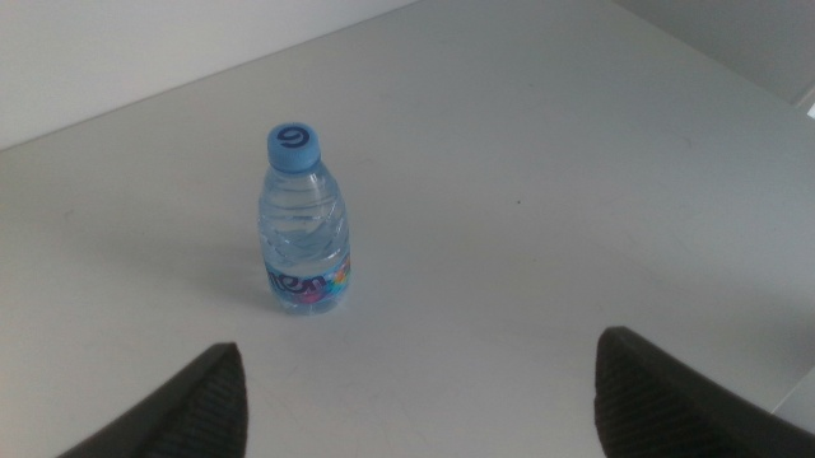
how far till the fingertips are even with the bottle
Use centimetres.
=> 26.8 cm forward.
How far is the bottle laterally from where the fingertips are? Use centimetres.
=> 7.5 cm left or so.
